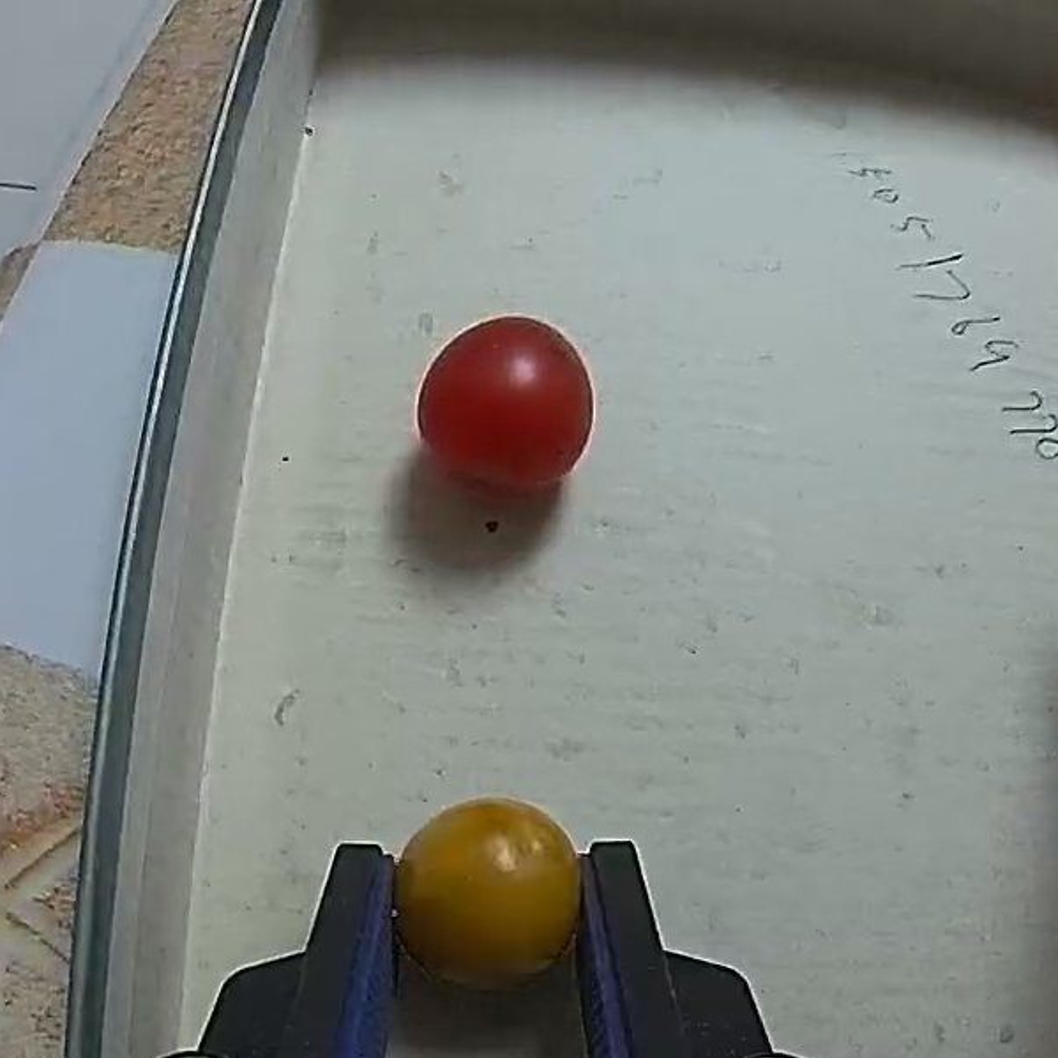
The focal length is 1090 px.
**Question:** Would the shallow white tray seen at [1032, 788] have to move rightward in the picture to reach its centre?
(a) no (b) yes
**Answer:** a

**Question:** To move the shallow white tray seen at [1032, 788] toward the frame edge it is already nearest, should the wrist yaw right or left?
(a) left (b) right
**Answer:** a

